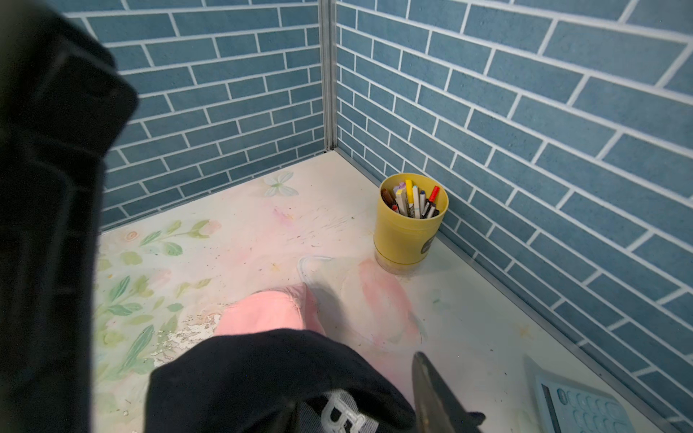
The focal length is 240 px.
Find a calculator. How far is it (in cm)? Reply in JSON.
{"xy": [574, 411], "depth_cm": 33.7}
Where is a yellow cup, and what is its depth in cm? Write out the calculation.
Pixel: (402, 238)
Edge pixels: (377, 211), (434, 236)
Size in pixels = √((434 − 377)² + (236 − 211)²) = 62 px
Real size ≈ 10.3 cm
Depth = focal length × real size / size in pixels = 240 × 10.3 / 62 = 39.9 cm
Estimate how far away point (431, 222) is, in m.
0.378
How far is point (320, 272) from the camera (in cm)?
49.5
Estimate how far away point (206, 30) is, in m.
0.506
